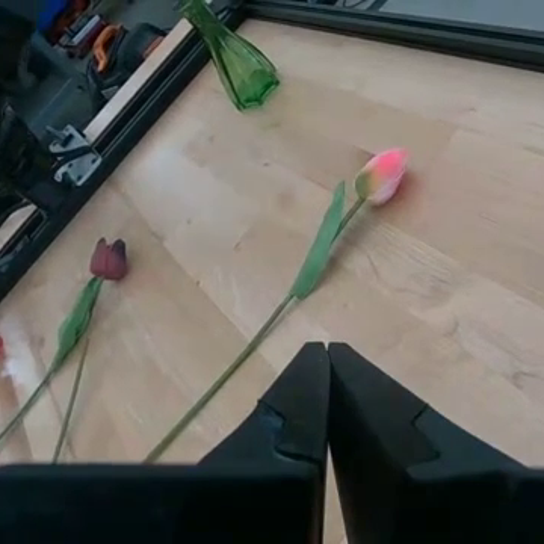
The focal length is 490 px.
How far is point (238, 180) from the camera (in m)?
0.508
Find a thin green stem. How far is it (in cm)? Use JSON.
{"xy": [80, 363], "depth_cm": 50.0}
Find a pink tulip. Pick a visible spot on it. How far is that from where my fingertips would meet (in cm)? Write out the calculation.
Where the fingertips would meet: at (330, 358), depth ~ 10.9 cm
Pink tulip: at (383, 171), depth ~ 36.6 cm
Ahead = object depth - fingertip depth = 36.6 - 10.9 = 25.7 cm
Right of the fingertips ~ 6.4 cm
Down from the fingertips ~ -9.6 cm
Distance = sqrt(ahead**2 + right**2 + down**2) = sqrt(25.7**2 + 6.4**2 + (-9.6)**2) = 28.2 cm
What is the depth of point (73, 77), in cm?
247.5
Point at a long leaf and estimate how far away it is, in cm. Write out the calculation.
Location: (316, 259)
Opposite edges: (299, 298), (344, 197)
Size in the image = sqrt((344 - 299)**2 + (298 - 197)**2) = 111 px
Real size ~ 9.4 cm
Distance = focal length * real size / size in the image = 490 * 9.4 / 111 = 41.5 cm
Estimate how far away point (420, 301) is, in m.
0.330
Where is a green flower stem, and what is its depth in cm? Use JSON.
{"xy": [176, 431], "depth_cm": 39.1}
